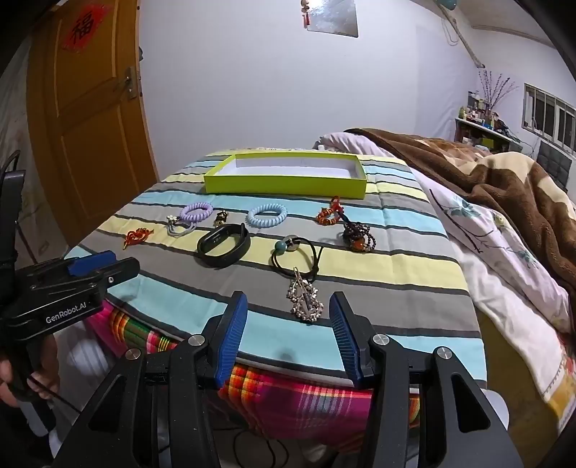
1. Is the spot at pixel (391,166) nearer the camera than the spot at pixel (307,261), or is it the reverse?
The spot at pixel (307,261).
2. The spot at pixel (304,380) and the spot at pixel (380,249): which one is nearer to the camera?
The spot at pixel (304,380).
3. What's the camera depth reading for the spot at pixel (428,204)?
32.4 cm.
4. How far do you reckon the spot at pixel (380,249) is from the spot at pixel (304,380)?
17.0 cm.
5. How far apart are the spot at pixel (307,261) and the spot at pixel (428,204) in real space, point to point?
25.3 cm.
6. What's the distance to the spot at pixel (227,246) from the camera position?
25.3 cm.
